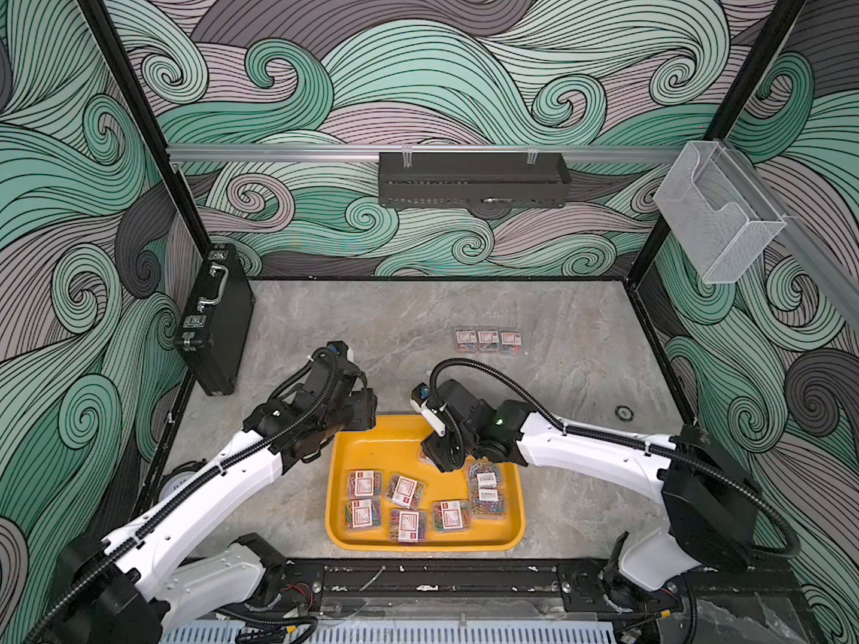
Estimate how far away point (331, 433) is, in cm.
63.3
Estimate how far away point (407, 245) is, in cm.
119.1
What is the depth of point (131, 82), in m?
0.848
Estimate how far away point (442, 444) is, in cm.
74.4
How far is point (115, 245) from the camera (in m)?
0.841
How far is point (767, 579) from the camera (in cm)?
76.5
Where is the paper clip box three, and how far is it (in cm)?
(488, 340), 107.4 cm
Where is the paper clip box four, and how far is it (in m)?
(363, 485), 0.840 m
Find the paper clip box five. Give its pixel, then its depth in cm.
(403, 491), 83.1 cm
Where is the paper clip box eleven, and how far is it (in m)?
(466, 340), 1.067 m
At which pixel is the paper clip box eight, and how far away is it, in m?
(452, 515), 0.804 m
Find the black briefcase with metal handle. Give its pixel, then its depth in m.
(212, 336), 0.866 m
